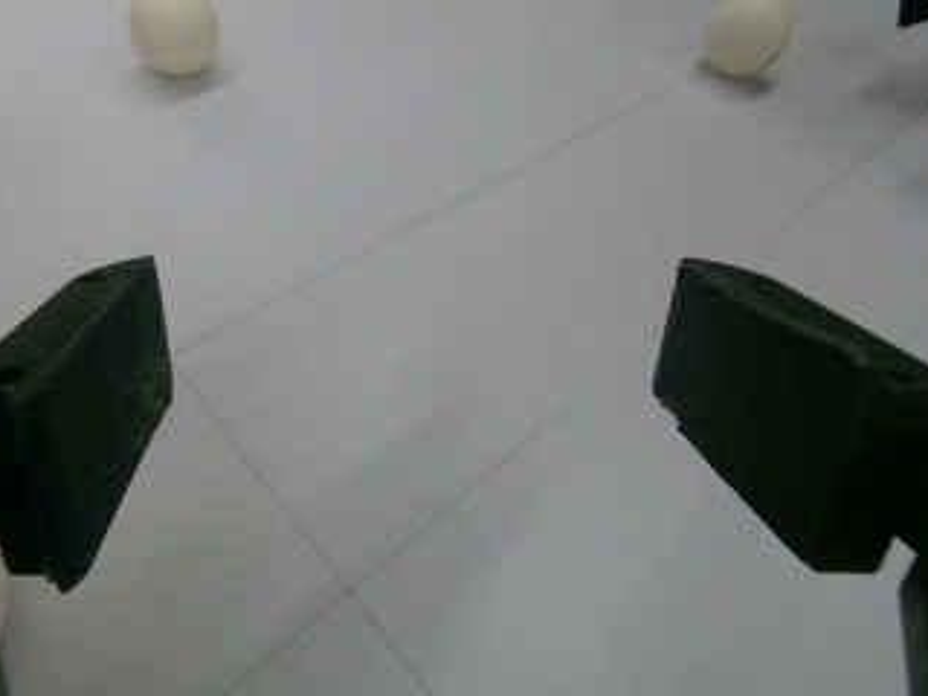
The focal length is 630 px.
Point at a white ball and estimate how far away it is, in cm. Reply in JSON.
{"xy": [187, 33], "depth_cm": 27.5}
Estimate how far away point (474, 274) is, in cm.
23.1
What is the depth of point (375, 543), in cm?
16.6
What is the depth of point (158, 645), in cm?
14.6
